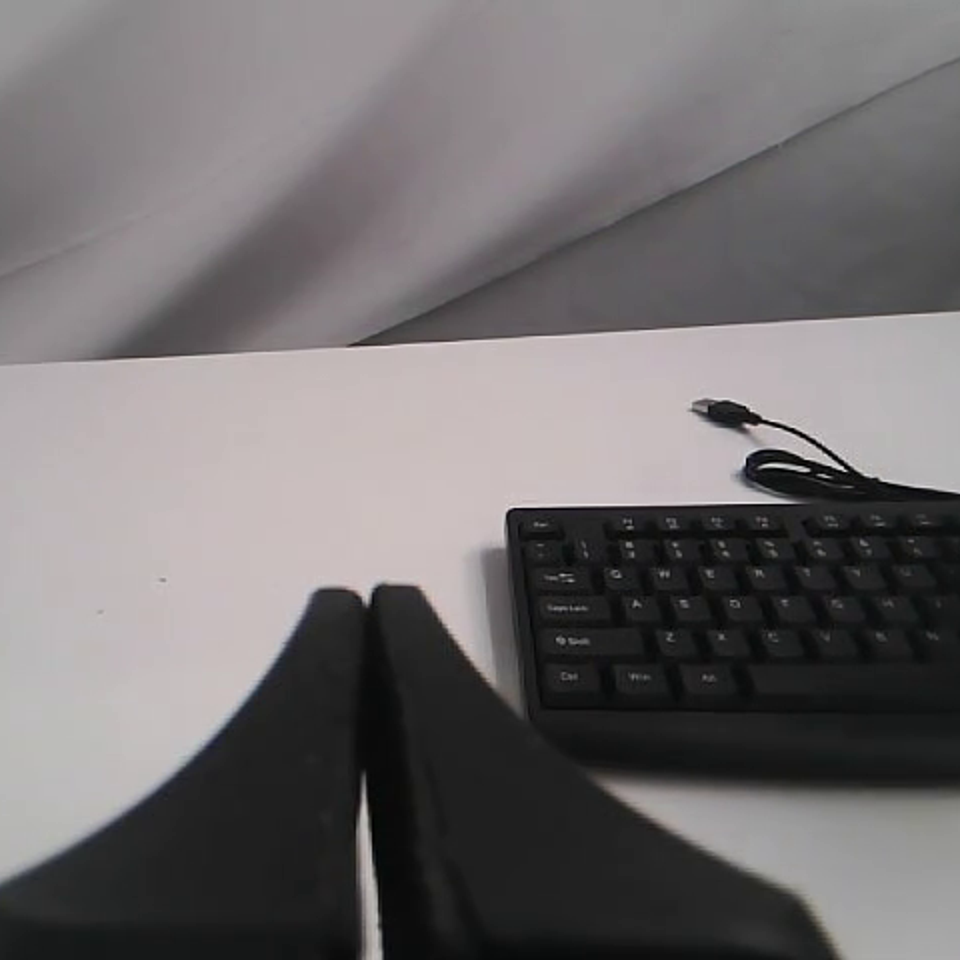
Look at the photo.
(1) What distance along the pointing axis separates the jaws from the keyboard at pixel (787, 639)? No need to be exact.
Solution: around 21 centimeters
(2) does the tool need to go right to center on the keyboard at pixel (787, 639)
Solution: yes
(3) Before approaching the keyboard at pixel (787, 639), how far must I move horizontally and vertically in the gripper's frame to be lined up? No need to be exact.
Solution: 15 centimeters right; 12 centimeters down
